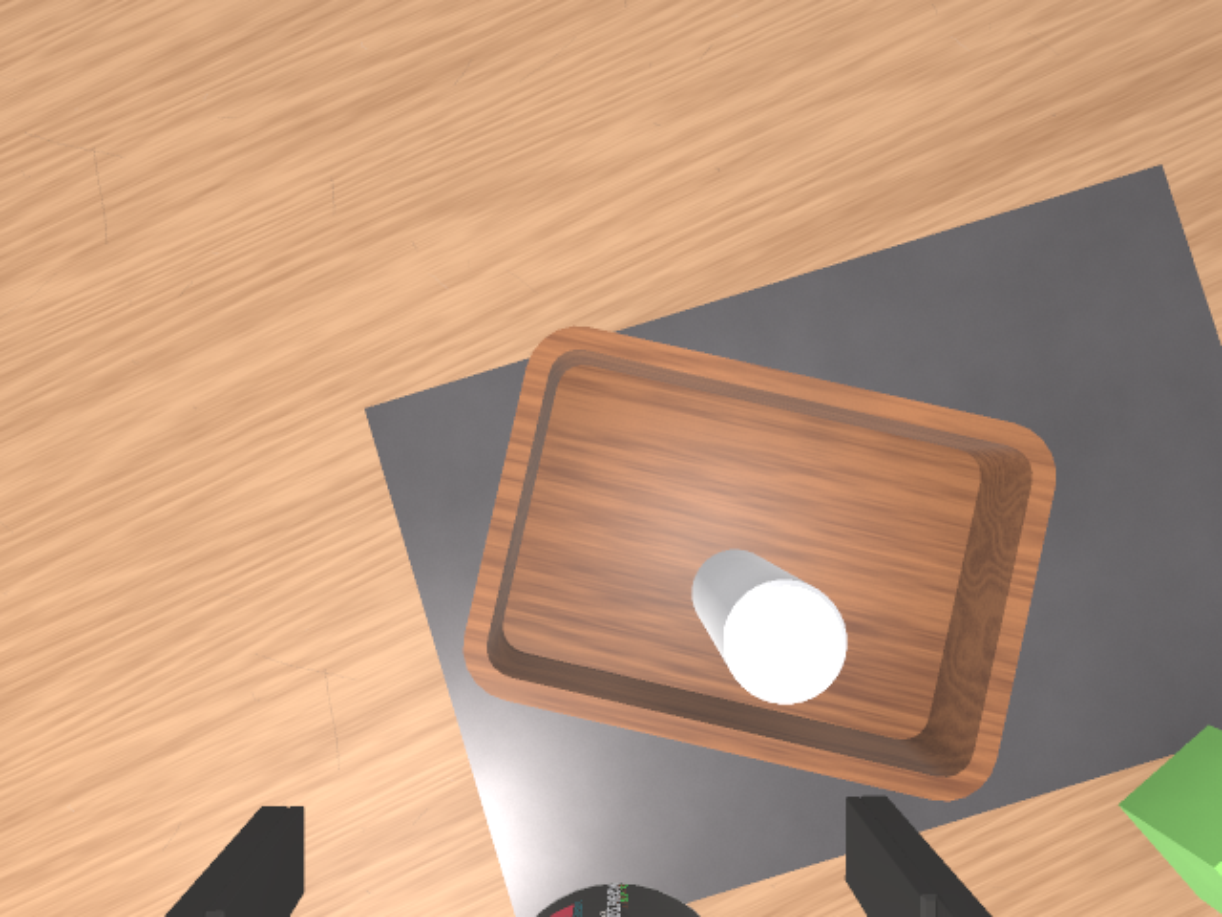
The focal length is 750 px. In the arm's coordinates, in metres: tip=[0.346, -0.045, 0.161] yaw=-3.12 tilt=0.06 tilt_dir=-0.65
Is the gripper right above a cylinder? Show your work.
Cylinder: pixel (770, 627)
Spot straight below the gripper: (599, 640)
Gap right in the picture ≈ 0.044 m
Gap up in the picture ≈ 0.021 m
Picture right, in the arm's axes = (cos(yaw), sin(yaw)) = (cos(-3.12), sin(-3.12)) = (-1.000, -0.022)
Picture up, in the arm's axes = (-sin(yaw), cos(yaw)) = (0.022, -1.000)
Move = gap right × picture right + gap up × picture up = 0.044 × (-1.000, -0.022) + 0.021 × (0.022, -1.000) = (-0.044, -0.022) m
Target = tip + move = (0.346, -0.045) + (-0.044, -0.022) = (0.302, -0.067) m
Distance to move = √((-0.044)² + (-0.022)²) = 0.049 m
Lined up (within 0.02 m)? 0.049 ≥ 0.02, so no
